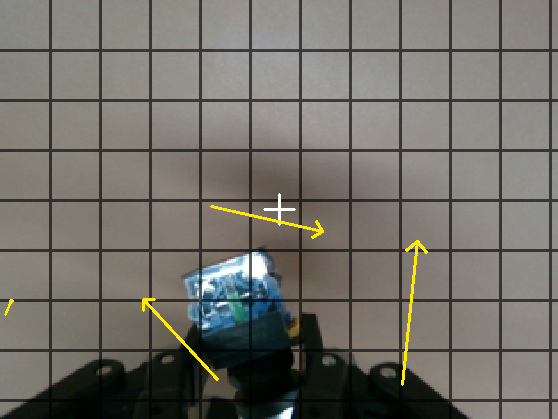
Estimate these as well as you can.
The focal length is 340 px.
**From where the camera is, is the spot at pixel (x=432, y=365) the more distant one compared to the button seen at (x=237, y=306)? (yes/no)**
Yes.

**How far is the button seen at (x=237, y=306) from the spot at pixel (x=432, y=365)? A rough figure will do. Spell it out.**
Two hundred thirty millimetres.

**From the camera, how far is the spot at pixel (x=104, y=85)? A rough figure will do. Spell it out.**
Two hundred thirty-seven millimetres.

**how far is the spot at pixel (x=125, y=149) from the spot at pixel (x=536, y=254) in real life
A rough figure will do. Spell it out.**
Three hundred twenty-one millimetres.

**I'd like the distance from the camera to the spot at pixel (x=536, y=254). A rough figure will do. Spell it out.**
Two hundred fifty-seven millimetres.

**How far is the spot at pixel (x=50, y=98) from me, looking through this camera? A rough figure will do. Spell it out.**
Two hundred forty millimetres.

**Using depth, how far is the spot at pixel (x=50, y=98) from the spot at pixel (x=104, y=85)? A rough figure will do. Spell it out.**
Forty-two millimetres.

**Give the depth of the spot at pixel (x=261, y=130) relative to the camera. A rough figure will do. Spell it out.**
Two hundred forty-one millimetres.

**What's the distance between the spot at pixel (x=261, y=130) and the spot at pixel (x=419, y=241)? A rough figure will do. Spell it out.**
One hundred forty-five millimetres.

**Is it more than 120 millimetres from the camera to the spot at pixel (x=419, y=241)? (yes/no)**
Yes.

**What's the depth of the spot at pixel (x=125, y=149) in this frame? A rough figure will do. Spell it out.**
Two hundred forty-eight millimetres.

